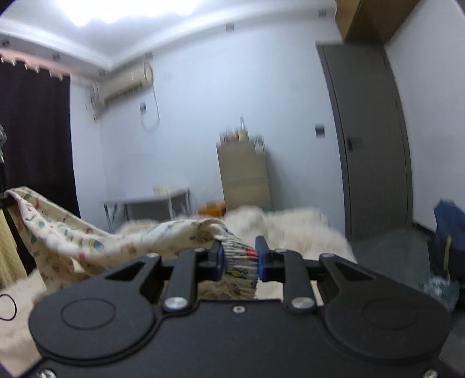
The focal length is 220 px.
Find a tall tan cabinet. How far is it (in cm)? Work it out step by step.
Position in the image: (244, 177)
Endpoints: (221, 179), (266, 174)
Apparent span = sqrt((266 - 221)^2 + (179 - 174)^2) = 45 px
Real span ≈ 37.0 cm
Distance = focal length * real span / apparent span = 220 * 37.0 / 45 = 180.9 cm
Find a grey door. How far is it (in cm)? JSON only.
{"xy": [369, 140], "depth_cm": 180.1}
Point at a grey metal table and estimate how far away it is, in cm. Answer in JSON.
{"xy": [148, 203], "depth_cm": 226.8}
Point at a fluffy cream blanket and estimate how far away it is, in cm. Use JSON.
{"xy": [296, 230], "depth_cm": 80.3}
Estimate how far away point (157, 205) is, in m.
2.220
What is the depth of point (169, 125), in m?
2.316
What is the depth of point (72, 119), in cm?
206.2
